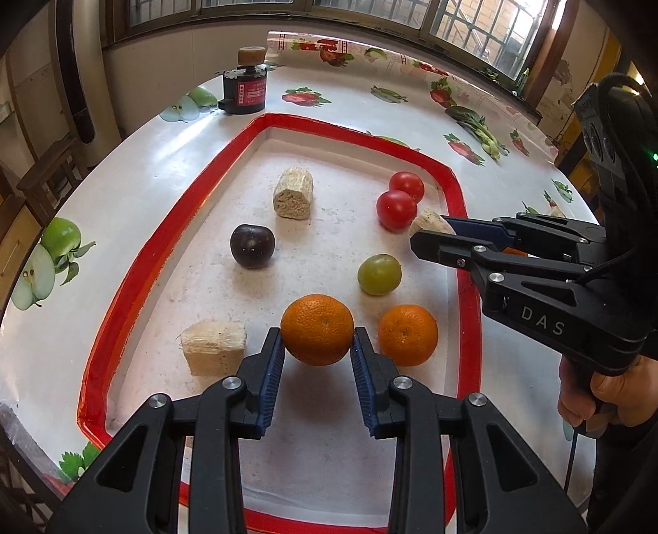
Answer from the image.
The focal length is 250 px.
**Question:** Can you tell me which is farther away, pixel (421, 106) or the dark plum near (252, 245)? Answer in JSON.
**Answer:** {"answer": "pixel (421, 106)"}

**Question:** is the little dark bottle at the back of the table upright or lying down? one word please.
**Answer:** upright

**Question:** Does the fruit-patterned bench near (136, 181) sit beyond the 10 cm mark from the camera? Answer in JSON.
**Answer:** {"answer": true}

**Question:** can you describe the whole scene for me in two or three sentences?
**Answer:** a white tray with a red rim sits on a table covered in a fruit and vegetable print, holding small fruits and some pale, rough chunks. black gripper jaws reach in from the bottom, and a second black gripper held by a person comes in from the right. there's a small dark bottle near the back of the table and barred windows behind it.

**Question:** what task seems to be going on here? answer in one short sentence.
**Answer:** a gripper is picking up or placing an orange fruit in a tray of small items.

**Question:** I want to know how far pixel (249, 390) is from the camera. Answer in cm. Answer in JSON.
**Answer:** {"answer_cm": 7.2}

